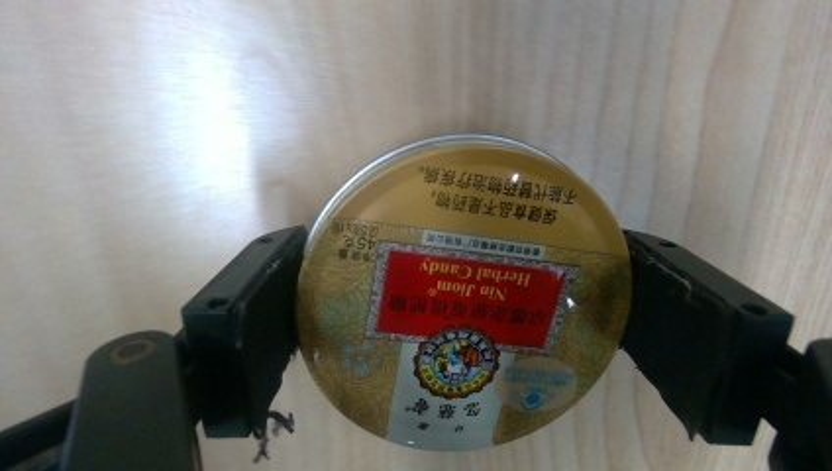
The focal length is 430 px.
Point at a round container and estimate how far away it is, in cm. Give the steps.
Position in the image: (464, 285)
Opposite edges: (299, 293), (628, 293)
Span in pixels = 628 - 299 = 329 px
Real span ≈ 6.4 cm
Depth = focal length · real span / span in pixels = 430 · 6.4 / 329 = 8.4 cm
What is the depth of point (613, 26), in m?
0.101
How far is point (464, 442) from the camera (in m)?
0.089
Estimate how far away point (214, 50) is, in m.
0.094
